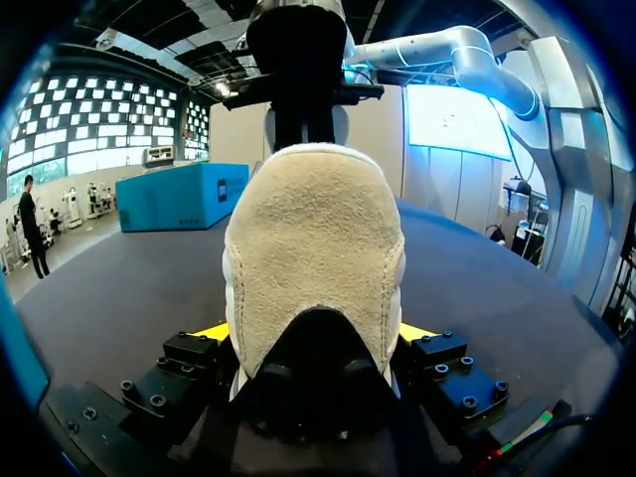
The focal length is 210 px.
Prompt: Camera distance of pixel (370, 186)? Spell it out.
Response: seven centimetres

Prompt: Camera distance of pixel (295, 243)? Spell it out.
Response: seven centimetres

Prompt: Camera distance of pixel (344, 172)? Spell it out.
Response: seven centimetres

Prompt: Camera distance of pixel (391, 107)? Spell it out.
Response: one hundred seventy-nine centimetres

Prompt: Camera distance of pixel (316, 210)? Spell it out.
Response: seven centimetres

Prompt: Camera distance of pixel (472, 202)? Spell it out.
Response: two hundred four centimetres

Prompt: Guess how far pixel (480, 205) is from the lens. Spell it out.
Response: two hundred two centimetres

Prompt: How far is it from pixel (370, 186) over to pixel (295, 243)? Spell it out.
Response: three centimetres

